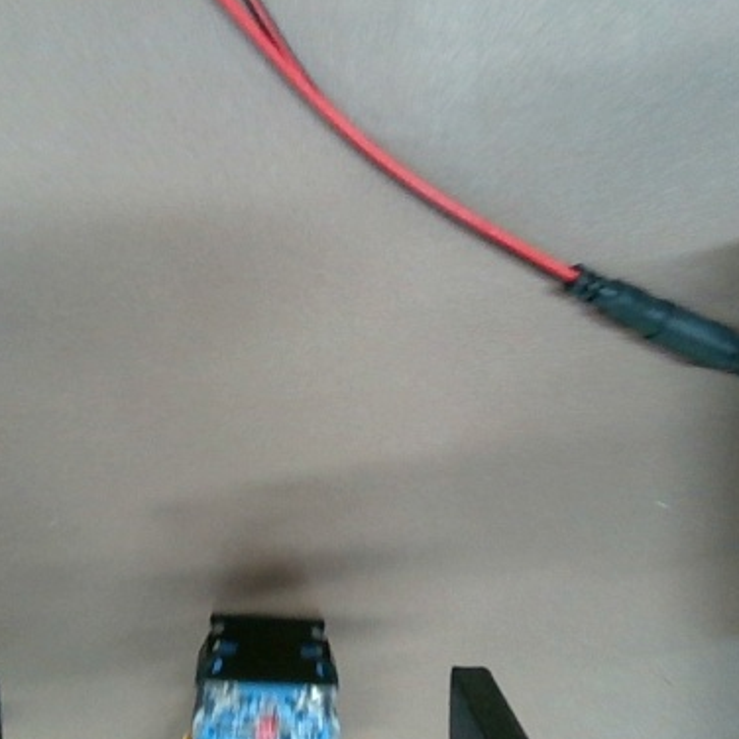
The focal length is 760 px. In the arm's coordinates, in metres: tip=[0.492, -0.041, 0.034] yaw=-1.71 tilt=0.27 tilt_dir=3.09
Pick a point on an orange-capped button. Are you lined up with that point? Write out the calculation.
Orange-capped button: at (260, 716)
Going straight down, the gripper lands at: (234, 569)
Gap right in the image ≈ 0.005 m
Gap up in the image ≈ -0.024 m
Image right, in the arm's axes = (cos(yaw), sin(yaw)) = (cos(-1.71), sin(-1.71)) = (-0.139, -0.990)
Image up, in the arm's axes = (-sin(yaw), cos(yaw)) = (0.990, -0.139)
Move = gap right × image right + gap up × image up = 0.005 × (-0.139, -0.990) + (-0.024) × (0.990, -0.139) = (-0.024, -0.002) m
New position = tip + move = (0.492, -0.041) + (-0.024, -0.002) = (0.468, -0.043) m
Length of the move = √((-0.024)² + (-0.002)²) = 0.024 m
Lined up (within 0.02 m)? 0.024 ≥ 0.02, so no
